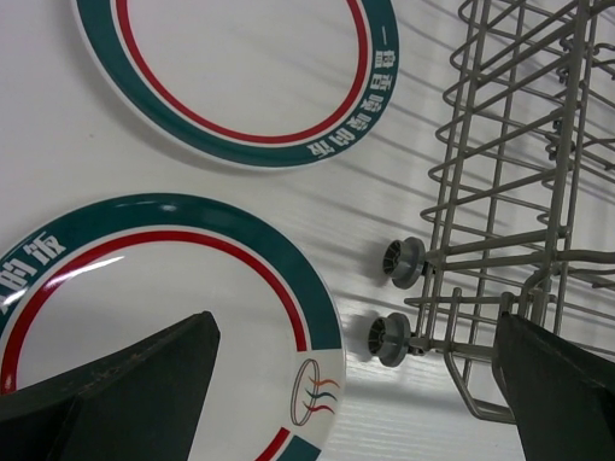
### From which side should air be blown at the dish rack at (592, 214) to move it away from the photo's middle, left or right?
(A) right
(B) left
B

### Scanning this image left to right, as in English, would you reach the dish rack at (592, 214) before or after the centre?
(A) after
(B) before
A

